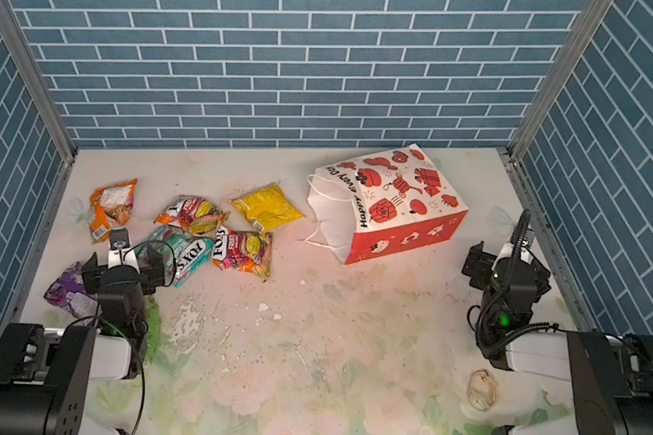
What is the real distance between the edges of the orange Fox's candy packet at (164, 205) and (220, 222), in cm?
13.3
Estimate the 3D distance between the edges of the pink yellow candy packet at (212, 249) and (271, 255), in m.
0.127
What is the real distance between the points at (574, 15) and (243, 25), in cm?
70.2
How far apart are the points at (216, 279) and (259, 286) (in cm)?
9.2
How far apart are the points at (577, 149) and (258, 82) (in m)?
0.731
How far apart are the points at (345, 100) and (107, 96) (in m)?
0.585
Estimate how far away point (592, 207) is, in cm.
98.9
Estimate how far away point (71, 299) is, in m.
0.905
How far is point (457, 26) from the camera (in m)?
1.014
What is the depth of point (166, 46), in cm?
105.3
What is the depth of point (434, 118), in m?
1.217
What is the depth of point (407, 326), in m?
0.936
